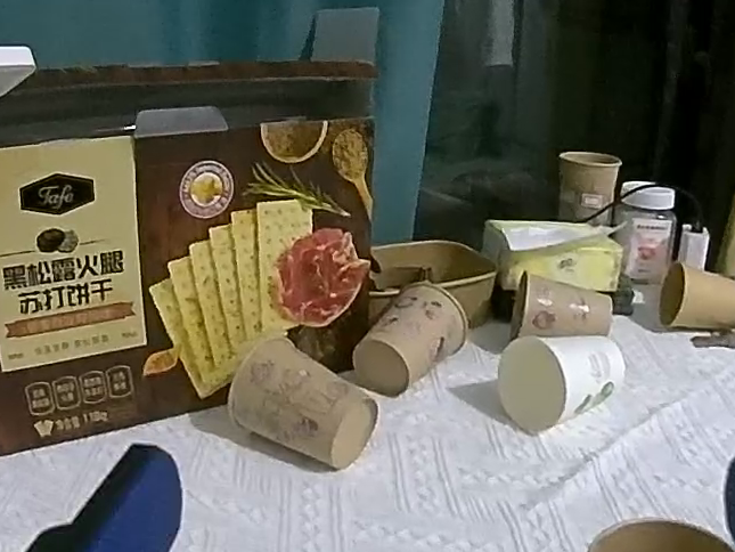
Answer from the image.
how long the white cup at (x=549, y=383) is (meters)?
=> 0.10 meters
Find the distance between the white cup at (x=549, y=383) and the camera. [meters]
=> 0.50 meters
I need the width of the white cup at (x=549, y=383). [meters]
=> 0.06 meters
Which one is less deep in the scene, the cracker box at (x=138, y=224) or the small jar?
=> the cracker box
